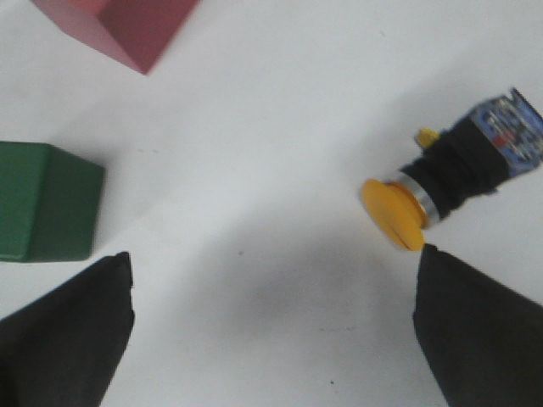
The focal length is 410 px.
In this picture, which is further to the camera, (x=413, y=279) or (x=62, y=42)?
(x=62, y=42)

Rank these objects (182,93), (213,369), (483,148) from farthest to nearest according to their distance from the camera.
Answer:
1. (182,93)
2. (213,369)
3. (483,148)

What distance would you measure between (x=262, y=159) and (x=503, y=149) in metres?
0.11

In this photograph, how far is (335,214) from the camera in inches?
8.01

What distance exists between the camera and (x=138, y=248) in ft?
0.68

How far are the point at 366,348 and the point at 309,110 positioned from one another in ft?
0.39

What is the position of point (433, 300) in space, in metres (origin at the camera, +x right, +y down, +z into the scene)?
(0.037, 0.026, 0.095)

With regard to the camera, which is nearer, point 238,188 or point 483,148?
point 483,148

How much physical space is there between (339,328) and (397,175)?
0.249 ft

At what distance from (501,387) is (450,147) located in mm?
120

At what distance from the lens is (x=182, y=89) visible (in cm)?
22.1

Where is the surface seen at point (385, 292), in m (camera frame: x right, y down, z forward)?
(0.053, 0.050, 0.195)

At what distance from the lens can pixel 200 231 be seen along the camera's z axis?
207mm

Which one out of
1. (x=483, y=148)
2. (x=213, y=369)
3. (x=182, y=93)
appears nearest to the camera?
(x=483, y=148)

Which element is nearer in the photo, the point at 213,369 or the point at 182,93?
the point at 213,369

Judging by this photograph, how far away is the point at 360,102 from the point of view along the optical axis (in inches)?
8.34

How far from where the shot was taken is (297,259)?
0.20 meters

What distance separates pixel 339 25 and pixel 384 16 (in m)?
0.02

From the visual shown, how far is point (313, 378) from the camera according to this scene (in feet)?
0.63

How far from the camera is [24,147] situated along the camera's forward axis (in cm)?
17.1

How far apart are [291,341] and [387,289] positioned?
0.05m

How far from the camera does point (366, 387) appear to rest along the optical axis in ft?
0.62

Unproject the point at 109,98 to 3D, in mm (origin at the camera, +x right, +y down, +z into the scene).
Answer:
(-87, -46, 223)
